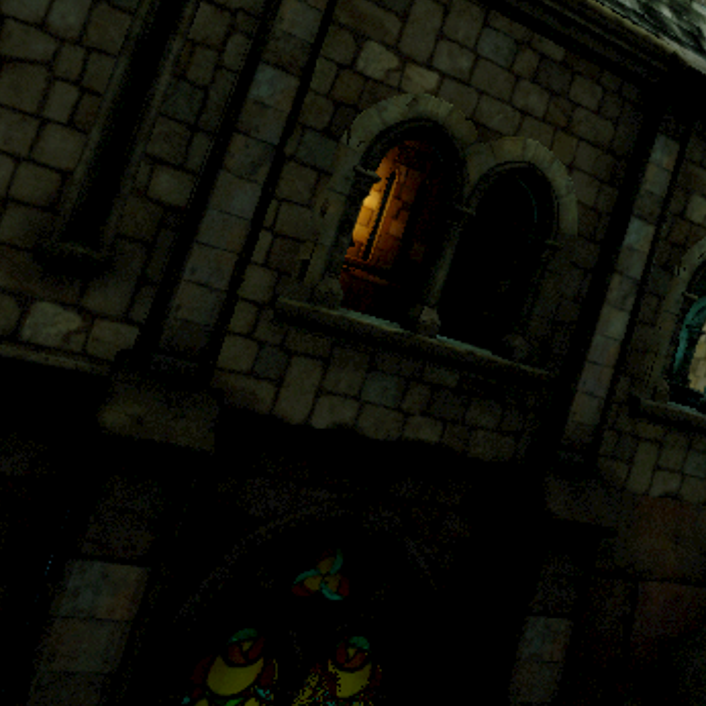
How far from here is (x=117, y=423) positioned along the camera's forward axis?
506 cm

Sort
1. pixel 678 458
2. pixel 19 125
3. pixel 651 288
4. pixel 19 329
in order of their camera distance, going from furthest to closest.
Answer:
1. pixel 678 458
2. pixel 651 288
3. pixel 19 329
4. pixel 19 125

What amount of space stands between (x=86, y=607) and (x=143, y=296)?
2.16 m

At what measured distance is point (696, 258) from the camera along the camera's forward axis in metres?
6.42

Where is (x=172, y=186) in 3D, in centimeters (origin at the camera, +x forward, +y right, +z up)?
(521, -136, 132)

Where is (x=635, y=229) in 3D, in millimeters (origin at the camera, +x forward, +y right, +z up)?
(5998, 2792, 1218)

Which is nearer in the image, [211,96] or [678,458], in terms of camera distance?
[211,96]

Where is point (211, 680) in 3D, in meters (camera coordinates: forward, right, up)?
(11.36, -1.96, -4.72)

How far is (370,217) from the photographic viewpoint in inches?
693

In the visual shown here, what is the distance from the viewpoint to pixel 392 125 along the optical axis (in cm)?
535

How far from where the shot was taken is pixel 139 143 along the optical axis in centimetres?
508

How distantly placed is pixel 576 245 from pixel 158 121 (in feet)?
12.6

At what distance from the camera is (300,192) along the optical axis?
5.31m

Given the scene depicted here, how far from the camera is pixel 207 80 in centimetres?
507

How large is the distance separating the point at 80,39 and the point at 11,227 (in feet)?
4.69

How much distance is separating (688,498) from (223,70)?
6425 millimetres

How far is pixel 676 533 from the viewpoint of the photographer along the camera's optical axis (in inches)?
279

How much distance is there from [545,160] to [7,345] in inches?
180

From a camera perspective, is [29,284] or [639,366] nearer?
[29,284]

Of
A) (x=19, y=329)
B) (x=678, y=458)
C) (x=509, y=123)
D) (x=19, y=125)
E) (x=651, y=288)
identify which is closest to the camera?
(x=19, y=125)

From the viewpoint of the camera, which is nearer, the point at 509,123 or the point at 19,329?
the point at 19,329

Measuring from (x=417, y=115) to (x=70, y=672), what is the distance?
15.7 ft

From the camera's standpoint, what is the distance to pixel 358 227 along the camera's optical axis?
693 inches
